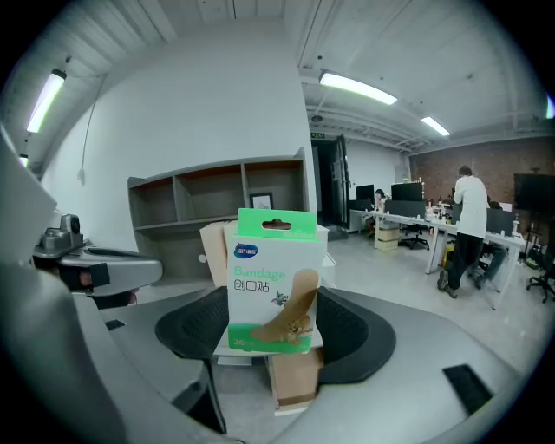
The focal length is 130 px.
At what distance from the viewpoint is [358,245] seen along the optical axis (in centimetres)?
261.1

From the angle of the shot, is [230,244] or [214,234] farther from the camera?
[214,234]

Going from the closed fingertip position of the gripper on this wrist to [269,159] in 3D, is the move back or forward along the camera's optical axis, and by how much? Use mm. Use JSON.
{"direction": "forward", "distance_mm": 388}

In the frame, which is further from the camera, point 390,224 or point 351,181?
point 351,181

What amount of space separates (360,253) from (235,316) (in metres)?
2.730

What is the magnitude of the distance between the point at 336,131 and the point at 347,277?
316.6 cm

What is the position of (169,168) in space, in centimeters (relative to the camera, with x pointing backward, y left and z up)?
(-55.6, 57.4, 28.0)

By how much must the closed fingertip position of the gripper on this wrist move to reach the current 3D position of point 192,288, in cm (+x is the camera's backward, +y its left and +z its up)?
(-46.3, 43.1, -29.5)

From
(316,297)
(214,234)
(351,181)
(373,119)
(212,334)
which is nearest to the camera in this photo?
(212,334)

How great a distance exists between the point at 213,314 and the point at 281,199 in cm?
60.8

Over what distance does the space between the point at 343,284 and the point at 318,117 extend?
101.37 inches

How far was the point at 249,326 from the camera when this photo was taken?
8.2 centimetres

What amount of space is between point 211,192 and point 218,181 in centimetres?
6.5

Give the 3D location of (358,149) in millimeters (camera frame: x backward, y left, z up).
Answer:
(-3004, -2214, 1961)

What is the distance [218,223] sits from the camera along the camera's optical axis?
50.3 centimetres

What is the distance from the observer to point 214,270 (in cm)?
41.2

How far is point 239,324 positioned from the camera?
82mm

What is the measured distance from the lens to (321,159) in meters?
3.301

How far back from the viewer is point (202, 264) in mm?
661

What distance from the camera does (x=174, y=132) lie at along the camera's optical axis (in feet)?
1.717

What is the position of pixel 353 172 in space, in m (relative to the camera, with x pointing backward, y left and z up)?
(-3.086, -2.007, 1.302)

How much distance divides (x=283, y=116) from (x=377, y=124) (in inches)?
122.73

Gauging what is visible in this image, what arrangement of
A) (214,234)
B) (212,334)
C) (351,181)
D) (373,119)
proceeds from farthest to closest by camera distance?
(351,181)
(373,119)
(214,234)
(212,334)

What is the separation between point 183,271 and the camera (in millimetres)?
654

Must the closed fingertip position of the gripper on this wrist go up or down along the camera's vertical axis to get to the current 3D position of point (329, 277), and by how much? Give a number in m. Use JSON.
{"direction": "down", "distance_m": 0.443}

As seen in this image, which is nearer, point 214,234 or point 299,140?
point 214,234

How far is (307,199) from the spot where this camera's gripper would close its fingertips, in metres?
0.487
